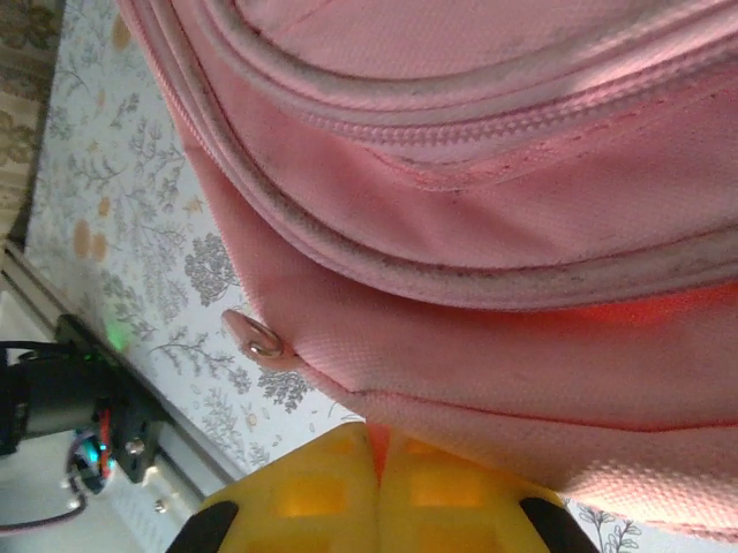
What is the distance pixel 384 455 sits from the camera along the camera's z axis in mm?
77

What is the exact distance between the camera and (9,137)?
0.548 metres

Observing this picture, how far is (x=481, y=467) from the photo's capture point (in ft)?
0.234

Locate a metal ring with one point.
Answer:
(263, 338)

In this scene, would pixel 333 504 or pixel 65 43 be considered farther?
pixel 65 43

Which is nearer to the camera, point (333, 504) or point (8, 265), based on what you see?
point (333, 504)

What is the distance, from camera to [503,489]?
0.065 meters

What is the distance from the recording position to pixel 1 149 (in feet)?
1.793

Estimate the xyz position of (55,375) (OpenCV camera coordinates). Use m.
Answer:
(-0.255, 0.080, 0.359)

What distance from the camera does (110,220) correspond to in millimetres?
413

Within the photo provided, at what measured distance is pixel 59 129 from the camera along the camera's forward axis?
0.487 meters

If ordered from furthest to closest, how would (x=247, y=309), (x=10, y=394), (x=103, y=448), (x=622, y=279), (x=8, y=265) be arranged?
(x=8, y=265) → (x=103, y=448) → (x=10, y=394) → (x=247, y=309) → (x=622, y=279)

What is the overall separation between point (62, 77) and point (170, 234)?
0.285m

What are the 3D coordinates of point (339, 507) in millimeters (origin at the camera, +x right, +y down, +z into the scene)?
(-5, 33, 63)

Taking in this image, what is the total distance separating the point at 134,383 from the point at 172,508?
10.5 cm

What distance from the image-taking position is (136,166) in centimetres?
38.7

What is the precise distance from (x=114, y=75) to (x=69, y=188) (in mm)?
133

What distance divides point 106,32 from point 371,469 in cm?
51.2
